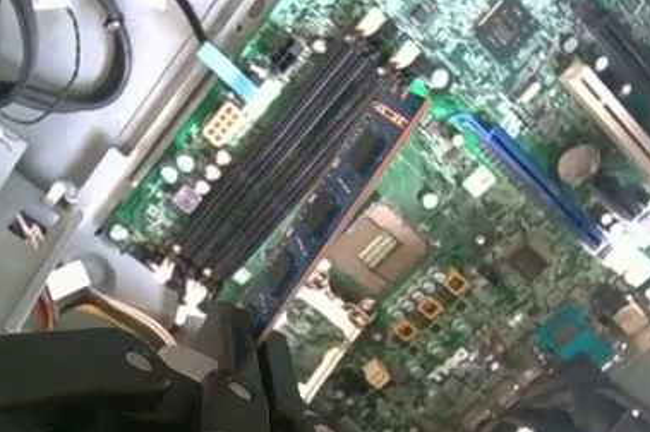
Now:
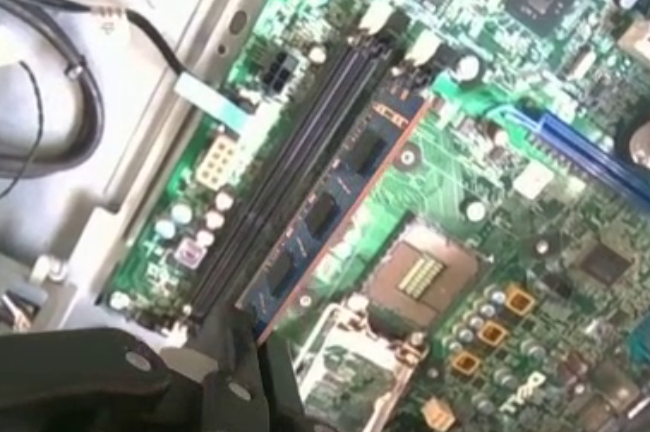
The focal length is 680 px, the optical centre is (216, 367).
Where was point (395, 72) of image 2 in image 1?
[380, 72]
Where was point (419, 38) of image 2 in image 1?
[403, 46]
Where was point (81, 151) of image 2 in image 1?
[106, 96]
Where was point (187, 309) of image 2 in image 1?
[177, 248]
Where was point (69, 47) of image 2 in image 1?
[111, 3]
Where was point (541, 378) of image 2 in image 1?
[465, 353]
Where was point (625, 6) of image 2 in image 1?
[567, 49]
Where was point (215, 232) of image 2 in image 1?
[211, 183]
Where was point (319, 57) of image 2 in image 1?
[320, 48]
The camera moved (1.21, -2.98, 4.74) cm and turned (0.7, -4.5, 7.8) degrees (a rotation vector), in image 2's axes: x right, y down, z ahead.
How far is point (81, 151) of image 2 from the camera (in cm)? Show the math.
Same point in image 1: (106, 96)
Lens distortion: small
Corrected for the turn = (106, 96) rotated by (-0.7, 4.5, -7.8) degrees = (126, 122)
Parallax in x = 126 - 81 = 45 px
Pixels from centre = 126 - 216 = -90 px
Depth = (focal length * move right - pixels from centre * move ahead) / parallax = (680 * 1.21 - (-90) * 4.74) / 45 = (822.8 - (-426.6)) / 45 = 1249.4 / 45 = 27.8 cm
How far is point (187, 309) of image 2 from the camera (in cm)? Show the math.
Same point in image 1: (177, 248)
Lens distortion: small
Corrected for the turn = (177, 248) rotated by (-0.7, 4.5, -7.8) degrees = (215, 260)
Parallax in y = 260 - 309 = -49 px
Pixels from centre = 260 - 367 = -107 px
Depth = (focal length * move down - pixels from centre * move ahead) / parallax = (680 * (-2.98) - (-107) * 4.74) / (-49) = (-2026.4 - (-507.18)) / (-49) = -1519.22 / (-49) = 31.0 cm
